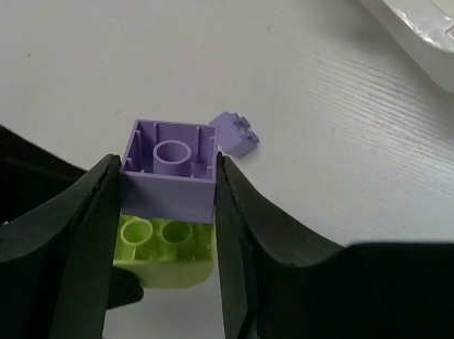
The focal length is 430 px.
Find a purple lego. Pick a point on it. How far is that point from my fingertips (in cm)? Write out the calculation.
Where the fingertips would meet: at (169, 165), depth ≈ 14.9 cm
Purple lego: at (169, 161), depth ≈ 15.3 cm
Forward = object depth − fingertip depth = 15.3 − 14.9 = 0.4 cm
Right of the fingertips ≈ 0.0 cm
Down from the fingertips ≈ -0.1 cm
Straight-line distance = √(forward² + right² + down²) = √(0.4² + 0.0² + (-0.1)²) = 0.4 cm
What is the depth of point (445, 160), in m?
0.294
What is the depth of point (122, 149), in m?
0.461
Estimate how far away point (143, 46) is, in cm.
47.5
